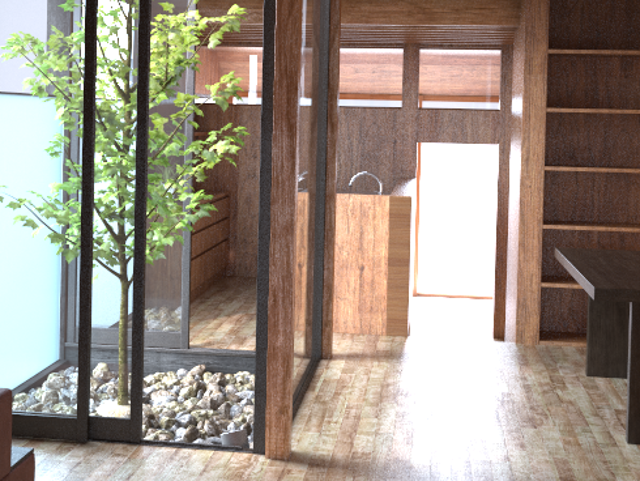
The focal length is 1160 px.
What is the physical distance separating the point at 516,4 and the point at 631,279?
294cm

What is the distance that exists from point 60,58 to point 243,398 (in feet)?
7.99

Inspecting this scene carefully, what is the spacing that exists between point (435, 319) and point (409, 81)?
93.1 inches

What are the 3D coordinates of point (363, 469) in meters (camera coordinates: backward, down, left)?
(-4.89, 0.94, -0.17)

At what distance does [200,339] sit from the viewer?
750 centimetres

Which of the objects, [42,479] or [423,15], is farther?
[423,15]

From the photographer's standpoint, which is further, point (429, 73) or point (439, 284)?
point (439, 284)

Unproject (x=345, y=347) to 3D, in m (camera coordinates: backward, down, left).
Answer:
(-7.43, 0.67, -0.16)

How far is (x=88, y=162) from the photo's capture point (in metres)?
4.94

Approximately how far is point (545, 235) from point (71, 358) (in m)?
4.02

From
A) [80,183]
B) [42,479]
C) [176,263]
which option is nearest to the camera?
[42,479]

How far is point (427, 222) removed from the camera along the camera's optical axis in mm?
12455

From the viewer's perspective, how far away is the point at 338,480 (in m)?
4.74

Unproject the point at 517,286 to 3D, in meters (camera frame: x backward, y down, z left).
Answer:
(-7.72, 0.29, -1.28)

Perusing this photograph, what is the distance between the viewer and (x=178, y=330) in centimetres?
714

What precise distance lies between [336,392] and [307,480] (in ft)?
4.92

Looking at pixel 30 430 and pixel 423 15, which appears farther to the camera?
pixel 423 15

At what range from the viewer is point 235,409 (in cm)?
621

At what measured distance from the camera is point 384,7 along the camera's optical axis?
26.4 feet

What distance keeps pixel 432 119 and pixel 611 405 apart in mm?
4436

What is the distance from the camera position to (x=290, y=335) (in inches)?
194

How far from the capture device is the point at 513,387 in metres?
6.49

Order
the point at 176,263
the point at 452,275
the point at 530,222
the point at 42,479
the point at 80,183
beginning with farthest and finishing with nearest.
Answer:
1. the point at 452,275
2. the point at 530,222
3. the point at 176,263
4. the point at 80,183
5. the point at 42,479
